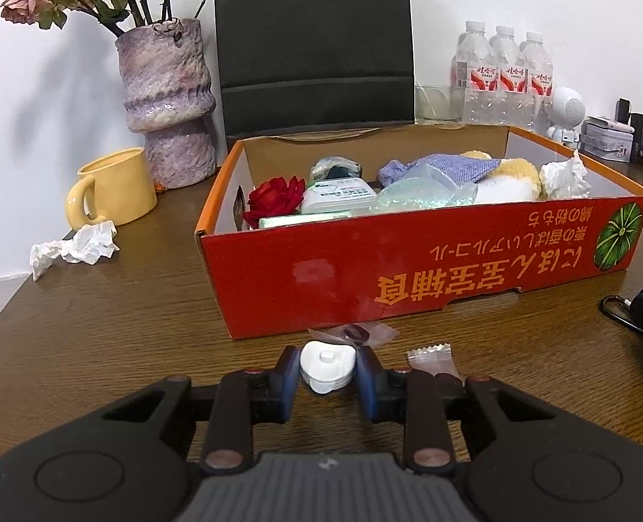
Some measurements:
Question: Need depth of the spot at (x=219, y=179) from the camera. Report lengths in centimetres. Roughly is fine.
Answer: Approx. 24 cm

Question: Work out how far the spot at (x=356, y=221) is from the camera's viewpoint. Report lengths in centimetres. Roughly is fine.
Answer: Approx. 17 cm

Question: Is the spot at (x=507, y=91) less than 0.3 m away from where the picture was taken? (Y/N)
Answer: N

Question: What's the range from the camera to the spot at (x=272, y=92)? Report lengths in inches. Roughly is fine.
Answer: Approx. 17 in

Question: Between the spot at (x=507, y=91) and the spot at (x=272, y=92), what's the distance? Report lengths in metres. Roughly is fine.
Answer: Approx. 0.39 m

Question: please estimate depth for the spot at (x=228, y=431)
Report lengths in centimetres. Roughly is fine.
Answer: Approx. 7 cm

